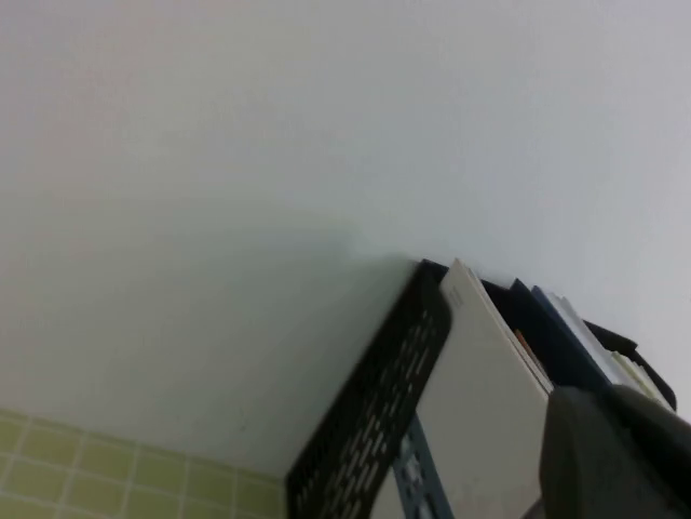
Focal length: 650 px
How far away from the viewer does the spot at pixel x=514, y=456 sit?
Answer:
~0.381 metres.
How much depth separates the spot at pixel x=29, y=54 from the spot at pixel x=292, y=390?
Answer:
~0.179 metres.
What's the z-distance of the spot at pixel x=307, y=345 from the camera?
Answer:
~0.608 metres.
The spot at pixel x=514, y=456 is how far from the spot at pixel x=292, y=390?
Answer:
~0.293 metres.
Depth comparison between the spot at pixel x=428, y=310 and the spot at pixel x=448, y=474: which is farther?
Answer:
The spot at pixel x=428, y=310.
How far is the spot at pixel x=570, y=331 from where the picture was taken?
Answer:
~0.536 metres.
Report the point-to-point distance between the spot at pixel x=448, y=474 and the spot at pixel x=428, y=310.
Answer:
~0.139 metres.
